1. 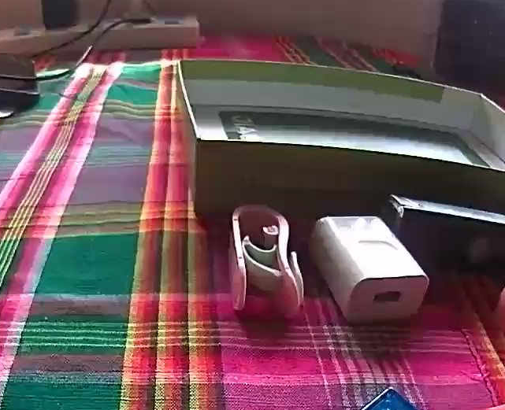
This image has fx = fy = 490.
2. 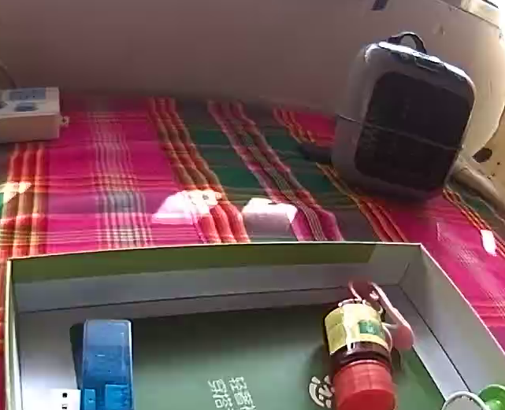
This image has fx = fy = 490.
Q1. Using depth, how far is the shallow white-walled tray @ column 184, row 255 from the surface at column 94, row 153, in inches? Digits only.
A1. 7.3

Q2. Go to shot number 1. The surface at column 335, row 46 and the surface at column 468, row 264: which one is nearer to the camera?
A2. surface at column 468, row 264

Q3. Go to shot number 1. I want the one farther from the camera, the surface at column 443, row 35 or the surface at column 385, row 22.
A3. surface at column 385, row 22

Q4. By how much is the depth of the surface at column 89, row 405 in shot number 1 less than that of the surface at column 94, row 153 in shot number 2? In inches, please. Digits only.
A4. 10.0

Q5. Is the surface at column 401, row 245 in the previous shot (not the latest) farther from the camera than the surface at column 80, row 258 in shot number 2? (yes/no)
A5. No

